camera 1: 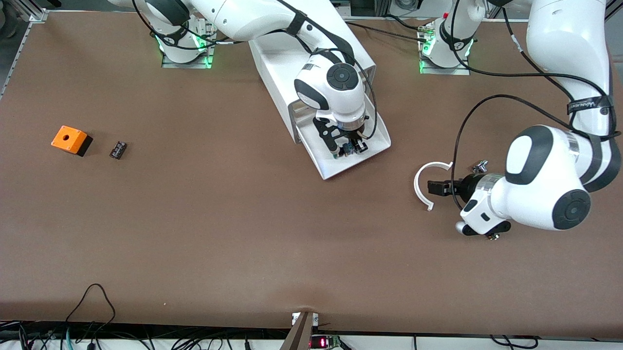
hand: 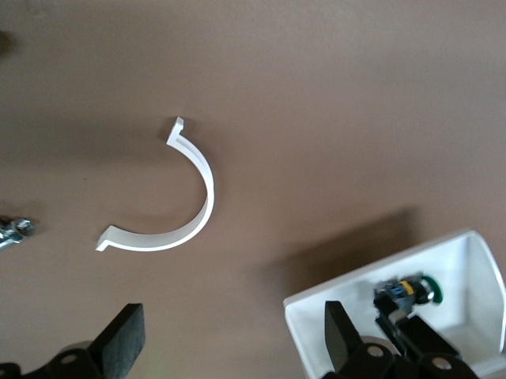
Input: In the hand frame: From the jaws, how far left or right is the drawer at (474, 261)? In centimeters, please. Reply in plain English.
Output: Approximately 30.3 cm to the right.
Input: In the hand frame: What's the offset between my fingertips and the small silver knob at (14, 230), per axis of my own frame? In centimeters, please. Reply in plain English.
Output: You'd move 27.2 cm to the left, 0.1 cm up and 19.1 cm forward.
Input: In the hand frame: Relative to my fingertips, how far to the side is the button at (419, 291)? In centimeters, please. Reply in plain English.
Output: It comes to 23.5 cm to the right.
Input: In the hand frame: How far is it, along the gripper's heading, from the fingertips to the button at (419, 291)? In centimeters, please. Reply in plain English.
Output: Roughly 24.6 cm ahead of the tips.
